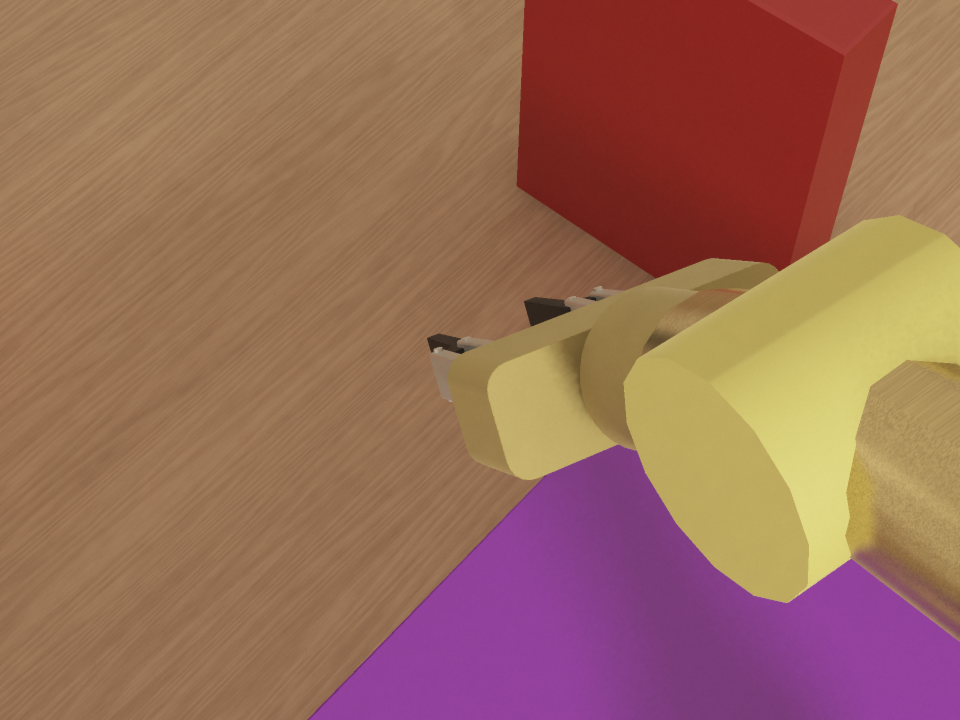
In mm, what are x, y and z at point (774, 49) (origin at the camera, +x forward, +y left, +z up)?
(1739, -300, 317)

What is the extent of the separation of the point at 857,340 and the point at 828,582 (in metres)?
0.679

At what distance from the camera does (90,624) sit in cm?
189.1

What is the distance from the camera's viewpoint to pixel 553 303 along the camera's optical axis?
0.844 meters

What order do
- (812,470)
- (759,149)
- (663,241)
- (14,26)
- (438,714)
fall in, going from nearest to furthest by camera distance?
(812,470)
(438,714)
(759,149)
(663,241)
(14,26)

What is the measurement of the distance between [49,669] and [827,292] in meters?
1.458

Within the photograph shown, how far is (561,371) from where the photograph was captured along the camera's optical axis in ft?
2.289

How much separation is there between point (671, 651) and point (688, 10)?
33.08 inches

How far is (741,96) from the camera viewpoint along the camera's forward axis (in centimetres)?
182.2

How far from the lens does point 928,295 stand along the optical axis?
571 millimetres

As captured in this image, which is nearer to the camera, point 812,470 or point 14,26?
point 812,470

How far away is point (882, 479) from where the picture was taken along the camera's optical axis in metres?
0.541

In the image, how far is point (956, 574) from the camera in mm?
520

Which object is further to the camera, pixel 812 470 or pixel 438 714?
pixel 438 714

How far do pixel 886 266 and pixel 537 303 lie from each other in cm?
29.7

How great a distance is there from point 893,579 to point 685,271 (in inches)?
9.31

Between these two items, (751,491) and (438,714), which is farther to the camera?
(438,714)

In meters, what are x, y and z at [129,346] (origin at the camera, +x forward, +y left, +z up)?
(2.101, 0.432, 0.017)

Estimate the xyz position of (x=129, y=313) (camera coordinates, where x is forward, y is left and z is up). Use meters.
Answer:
(2.129, 0.438, 0.058)

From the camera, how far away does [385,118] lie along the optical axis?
2317mm

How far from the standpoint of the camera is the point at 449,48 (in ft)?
7.848

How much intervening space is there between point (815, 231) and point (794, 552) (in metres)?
1.447

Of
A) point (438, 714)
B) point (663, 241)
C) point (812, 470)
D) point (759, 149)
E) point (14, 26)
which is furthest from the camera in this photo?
point (14, 26)
